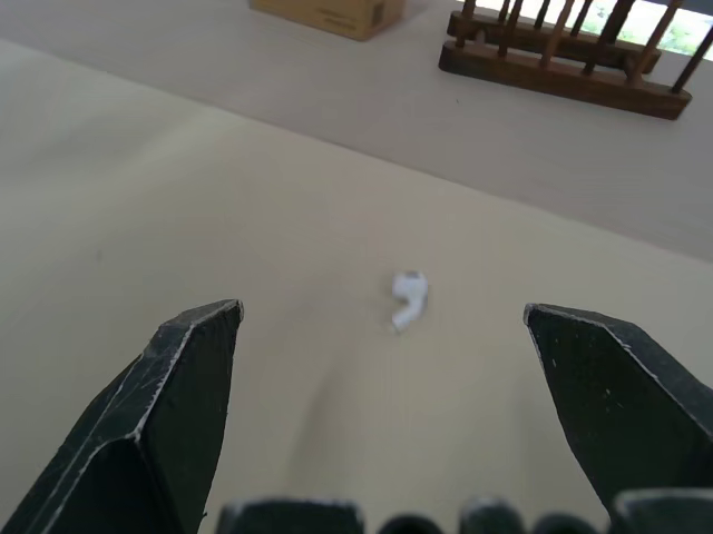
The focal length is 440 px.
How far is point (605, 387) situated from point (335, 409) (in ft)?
0.31

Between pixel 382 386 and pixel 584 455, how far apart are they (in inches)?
3.37

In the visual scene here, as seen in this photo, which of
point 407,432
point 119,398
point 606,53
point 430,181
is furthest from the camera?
point 606,53

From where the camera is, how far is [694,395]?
61 mm

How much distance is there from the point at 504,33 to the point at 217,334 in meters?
0.43

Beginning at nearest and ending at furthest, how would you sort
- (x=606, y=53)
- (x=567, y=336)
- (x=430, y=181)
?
(x=567, y=336)
(x=430, y=181)
(x=606, y=53)

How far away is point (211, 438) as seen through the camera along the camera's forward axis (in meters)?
0.08

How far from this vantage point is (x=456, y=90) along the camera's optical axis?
34.6 centimetres

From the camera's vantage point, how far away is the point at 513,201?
0.827 feet

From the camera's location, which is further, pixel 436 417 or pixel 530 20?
pixel 530 20

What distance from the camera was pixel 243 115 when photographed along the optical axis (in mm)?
285

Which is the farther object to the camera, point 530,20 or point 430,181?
point 530,20

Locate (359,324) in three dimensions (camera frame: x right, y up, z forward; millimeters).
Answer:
(0, -23, 177)

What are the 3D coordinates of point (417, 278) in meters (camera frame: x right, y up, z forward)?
(0.027, -0.005, 0.197)

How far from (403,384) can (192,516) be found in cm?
10.2

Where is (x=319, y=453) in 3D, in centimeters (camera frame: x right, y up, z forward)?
(-1.3, -5.9, 13.9)

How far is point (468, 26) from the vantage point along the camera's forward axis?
0.42 m

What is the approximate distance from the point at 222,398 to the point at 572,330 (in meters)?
0.07

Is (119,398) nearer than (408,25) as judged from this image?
Yes

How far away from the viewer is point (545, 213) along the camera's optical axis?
0.812 feet

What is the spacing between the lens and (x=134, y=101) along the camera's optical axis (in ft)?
0.92

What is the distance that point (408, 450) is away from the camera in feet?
0.47

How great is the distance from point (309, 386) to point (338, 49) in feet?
1.05
